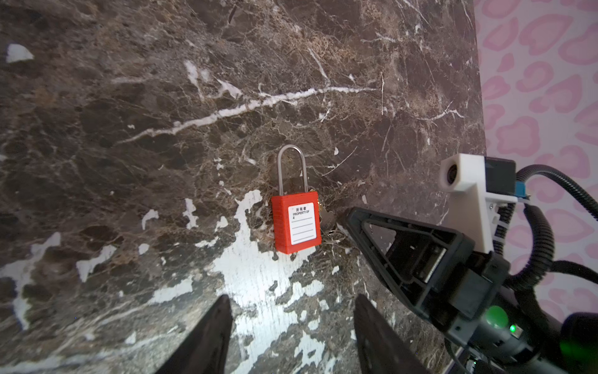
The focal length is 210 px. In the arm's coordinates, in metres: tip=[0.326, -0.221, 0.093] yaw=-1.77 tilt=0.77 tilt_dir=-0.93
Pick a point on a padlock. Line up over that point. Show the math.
Padlock: pixel (296, 213)
Spot straight below the gripper: (229, 264)
Gap right in the image ≈ 0.048 m
Gap up in the image ≈ 0.036 m
Image right, in the arm's axes = (cos(yaw), sin(yaw)) = (cos(-1.77), sin(-1.77)) = (-0.198, -0.980)
Image up, in the arm's axes = (-sin(yaw), cos(yaw)) = (0.980, -0.198)
Move = gap right · image right + gap up · image up = 0.048 · (-0.198, -0.980) + 0.036 · (0.980, -0.198) = (0.026, -0.054) m
Goal = tip + move = (0.326, -0.221) + (0.026, -0.054) = (0.352, -0.275) m
Length of the move = √(0.026² + (-0.054)²) = 0.060 m
Lined up to begin with (within 0.02 m)? 0.060 ≥ 0.02, so no
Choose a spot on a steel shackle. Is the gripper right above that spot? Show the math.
Steel shackle: pixel (289, 146)
Spot straight below the gripper: (229, 264)
Gap right in the image ≈ 0.048 m
Gap up in the image ≈ 0.092 m
Image right, in the arm's axes = (cos(yaw), sin(yaw)) = (cos(-1.77), sin(-1.77)) = (-0.198, -0.980)
Image up, in the arm's axes = (-sin(yaw), cos(yaw)) = (0.980, -0.198)
Move = gap right · image right + gap up · image up = 0.048 · (-0.198, -0.980) + 0.092 · (0.980, -0.198) = (0.081, -0.065) m
Goal = tip + move = (0.326, -0.221) + (0.081, -0.065) = (0.407, -0.286) m
Length of the move = √(0.081² + (-0.065)²) = 0.104 m
Lined up (within 0.02 m)? 0.104 ≥ 0.02, so no
